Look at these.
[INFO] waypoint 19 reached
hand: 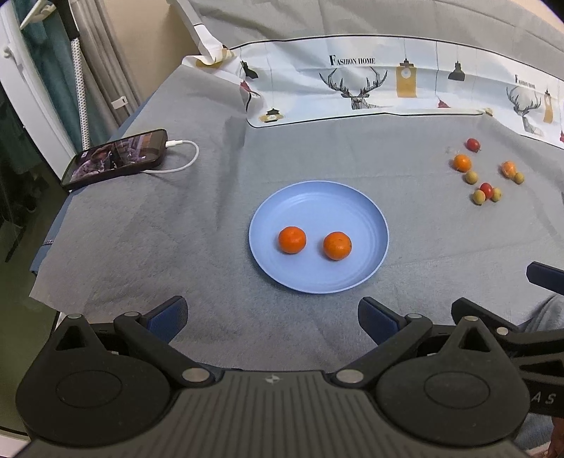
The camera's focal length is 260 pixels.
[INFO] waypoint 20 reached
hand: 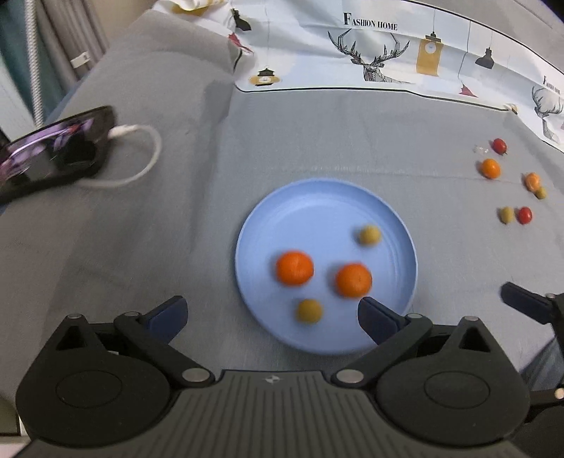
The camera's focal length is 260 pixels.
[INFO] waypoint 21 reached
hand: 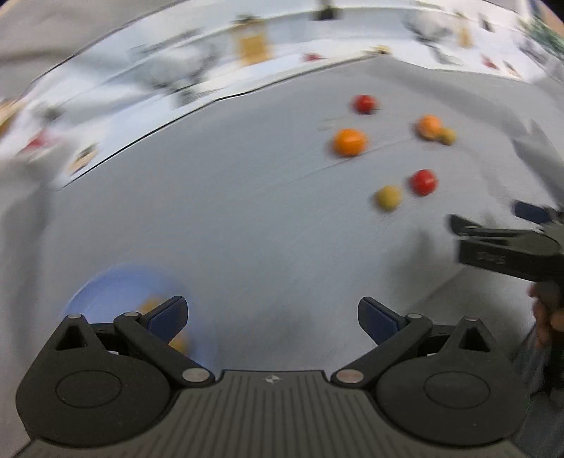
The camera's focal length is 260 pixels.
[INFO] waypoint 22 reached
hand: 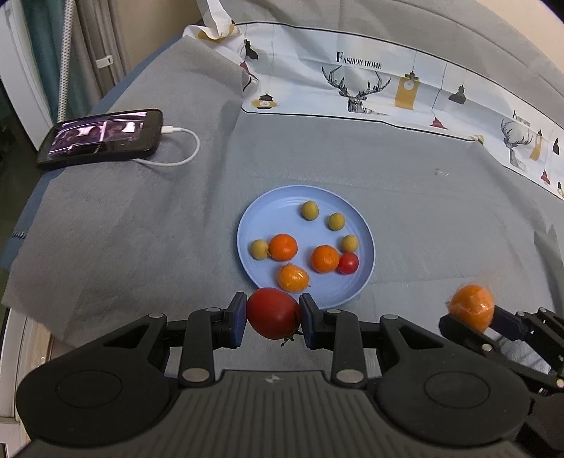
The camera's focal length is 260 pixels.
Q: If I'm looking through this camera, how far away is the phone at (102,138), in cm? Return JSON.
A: {"result_cm": 23}
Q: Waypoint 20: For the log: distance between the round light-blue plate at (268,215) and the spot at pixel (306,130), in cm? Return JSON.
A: {"result_cm": 18}
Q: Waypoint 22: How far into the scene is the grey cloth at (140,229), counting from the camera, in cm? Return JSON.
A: {"result_cm": 23}
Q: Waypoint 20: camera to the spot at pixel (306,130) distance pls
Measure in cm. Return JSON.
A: {"result_cm": 39}
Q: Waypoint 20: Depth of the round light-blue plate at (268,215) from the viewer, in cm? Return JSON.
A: {"result_cm": 30}
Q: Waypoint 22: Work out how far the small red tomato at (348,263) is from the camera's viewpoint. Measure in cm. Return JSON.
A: {"result_cm": 35}
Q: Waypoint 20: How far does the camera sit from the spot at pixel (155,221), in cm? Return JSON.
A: {"result_cm": 22}
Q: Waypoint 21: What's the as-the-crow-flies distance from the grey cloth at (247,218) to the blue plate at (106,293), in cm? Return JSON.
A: {"result_cm": 18}
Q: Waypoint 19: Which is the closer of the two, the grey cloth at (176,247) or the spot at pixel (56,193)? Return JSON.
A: {"result": "grey cloth at (176,247)"}
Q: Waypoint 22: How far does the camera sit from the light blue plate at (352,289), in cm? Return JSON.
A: {"result_cm": 34}
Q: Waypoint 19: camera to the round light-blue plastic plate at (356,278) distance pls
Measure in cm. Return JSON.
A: {"result_cm": 33}
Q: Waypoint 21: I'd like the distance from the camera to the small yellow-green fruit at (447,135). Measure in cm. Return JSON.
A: {"result_cm": 31}
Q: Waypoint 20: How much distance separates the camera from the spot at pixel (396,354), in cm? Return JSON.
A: {"result_cm": 7}
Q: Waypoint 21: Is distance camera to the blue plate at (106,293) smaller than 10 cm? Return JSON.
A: {"result": false}
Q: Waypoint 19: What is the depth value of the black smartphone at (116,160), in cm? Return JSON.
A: {"result_cm": 29}
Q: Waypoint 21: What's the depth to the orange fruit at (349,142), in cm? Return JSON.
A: {"result_cm": 30}
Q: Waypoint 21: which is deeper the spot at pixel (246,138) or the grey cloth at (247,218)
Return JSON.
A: {"result": "spot at pixel (246,138)"}
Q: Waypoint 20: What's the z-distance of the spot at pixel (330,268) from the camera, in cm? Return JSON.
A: {"result_cm": 28}
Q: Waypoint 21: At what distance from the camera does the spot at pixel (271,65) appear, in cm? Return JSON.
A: {"result_cm": 43}
